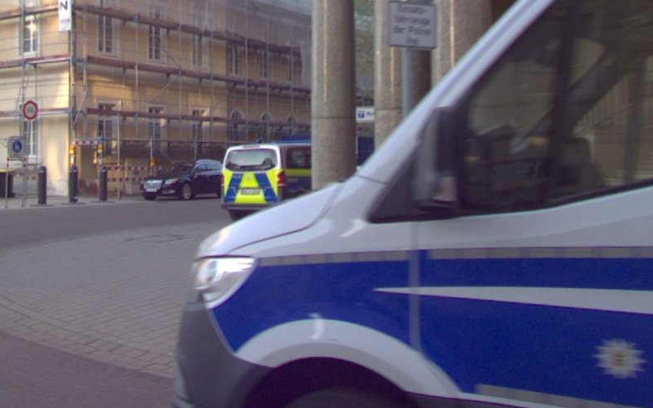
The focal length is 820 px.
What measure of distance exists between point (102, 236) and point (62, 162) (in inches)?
618

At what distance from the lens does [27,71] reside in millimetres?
31867

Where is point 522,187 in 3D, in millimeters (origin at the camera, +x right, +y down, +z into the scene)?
(583, -56, 2746)

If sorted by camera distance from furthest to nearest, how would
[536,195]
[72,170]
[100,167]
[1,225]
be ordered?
1. [100,167]
2. [72,170]
3. [1,225]
4. [536,195]

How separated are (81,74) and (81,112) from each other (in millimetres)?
1496

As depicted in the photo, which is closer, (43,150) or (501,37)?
(501,37)

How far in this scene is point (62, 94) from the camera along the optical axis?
102ft

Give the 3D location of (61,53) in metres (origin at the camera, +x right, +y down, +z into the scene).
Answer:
(-10.41, -5.74, 31.00)

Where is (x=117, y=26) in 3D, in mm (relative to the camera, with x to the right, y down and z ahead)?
(-8734, -7275, 33455)

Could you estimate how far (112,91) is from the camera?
3329cm

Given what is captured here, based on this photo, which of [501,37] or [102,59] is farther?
[102,59]

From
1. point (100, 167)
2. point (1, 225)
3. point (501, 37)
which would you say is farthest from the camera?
point (100, 167)

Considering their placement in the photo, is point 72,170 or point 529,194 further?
point 72,170

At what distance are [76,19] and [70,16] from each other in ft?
5.61

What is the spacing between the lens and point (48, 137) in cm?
3153

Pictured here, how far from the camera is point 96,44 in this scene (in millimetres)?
32290

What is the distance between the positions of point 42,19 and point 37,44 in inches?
40.1

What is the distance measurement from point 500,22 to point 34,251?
41.1ft

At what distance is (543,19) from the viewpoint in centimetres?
270

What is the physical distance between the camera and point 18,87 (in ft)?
105

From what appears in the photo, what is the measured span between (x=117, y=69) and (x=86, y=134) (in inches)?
138

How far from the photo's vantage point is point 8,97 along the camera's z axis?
32.4 metres

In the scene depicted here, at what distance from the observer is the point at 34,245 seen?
1483 cm
